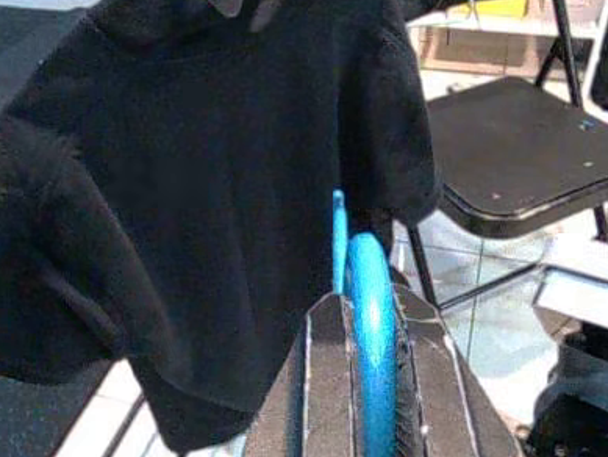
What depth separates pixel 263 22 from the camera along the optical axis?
0.47 meters

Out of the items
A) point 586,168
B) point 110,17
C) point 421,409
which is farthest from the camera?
point 586,168

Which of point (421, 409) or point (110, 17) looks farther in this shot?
point (110, 17)

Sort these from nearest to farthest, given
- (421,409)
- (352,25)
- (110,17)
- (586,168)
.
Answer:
(421,409) → (110,17) → (352,25) → (586,168)

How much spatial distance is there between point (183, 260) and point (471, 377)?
0.45 meters

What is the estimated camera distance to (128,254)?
1.546 feet

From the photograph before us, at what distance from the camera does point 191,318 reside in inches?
21.28

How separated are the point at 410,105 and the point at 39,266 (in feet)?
1.19

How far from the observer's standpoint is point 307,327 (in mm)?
89

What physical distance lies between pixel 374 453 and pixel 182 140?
42.0 cm

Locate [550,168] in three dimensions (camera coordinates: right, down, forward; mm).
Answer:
(369, -90, 940)

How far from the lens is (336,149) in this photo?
0.59 metres

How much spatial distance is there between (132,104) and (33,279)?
140 mm

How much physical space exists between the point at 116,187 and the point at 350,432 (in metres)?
0.41

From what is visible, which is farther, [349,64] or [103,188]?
[349,64]

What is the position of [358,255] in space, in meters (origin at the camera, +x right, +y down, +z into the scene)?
(0.009, 0.004, 0.101)

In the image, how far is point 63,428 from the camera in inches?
41.93

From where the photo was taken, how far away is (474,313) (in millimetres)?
1207

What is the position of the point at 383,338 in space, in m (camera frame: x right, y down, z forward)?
(0.011, 0.015, 0.085)

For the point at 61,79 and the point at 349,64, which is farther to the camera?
the point at 349,64

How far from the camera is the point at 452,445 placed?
7.1cm

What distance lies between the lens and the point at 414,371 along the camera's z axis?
0.266ft
